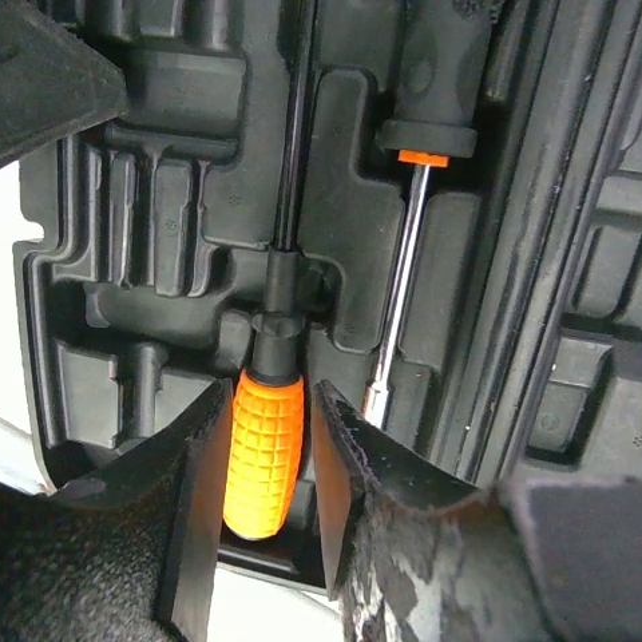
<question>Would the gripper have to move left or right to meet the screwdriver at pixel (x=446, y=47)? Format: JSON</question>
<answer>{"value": "right"}</answer>
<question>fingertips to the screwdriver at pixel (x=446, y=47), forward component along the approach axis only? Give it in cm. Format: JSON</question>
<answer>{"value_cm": 5.2}</answer>
